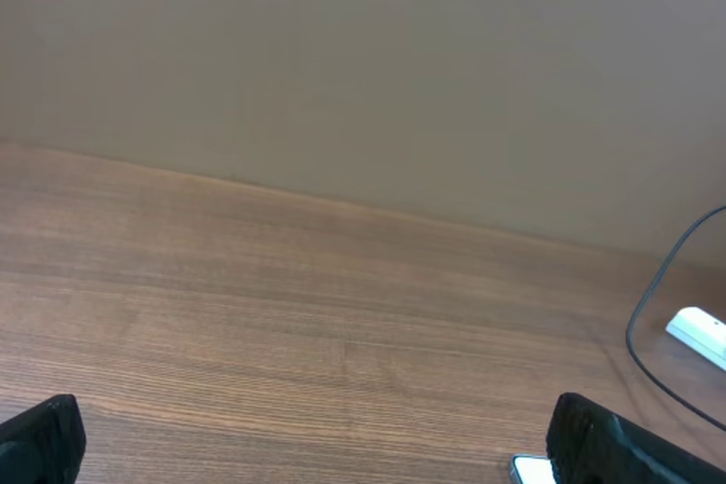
Before grasping the phone at pixel (533, 478), what lateral and vertical alignment move is needed? Answer: About 136 mm to the right and 190 mm down.
How far in the gripper's pointing direction does the phone at pixel (533, 478) lie beyond the fingertips? Answer: Something like 136 mm.
